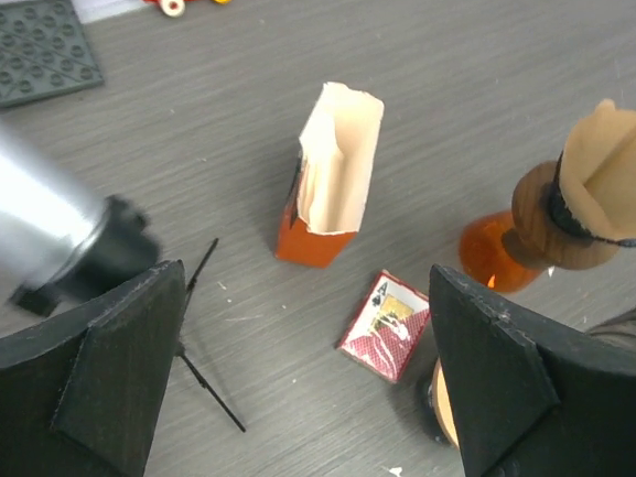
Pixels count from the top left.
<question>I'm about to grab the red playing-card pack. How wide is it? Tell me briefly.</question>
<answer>That'd be about 2.7 inches.</answer>
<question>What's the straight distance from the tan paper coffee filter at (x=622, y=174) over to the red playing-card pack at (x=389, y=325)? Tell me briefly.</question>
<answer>Roughly 9.6 inches.</answer>
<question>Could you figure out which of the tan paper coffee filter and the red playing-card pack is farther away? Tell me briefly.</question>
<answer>The red playing-card pack, I'd say.</answer>
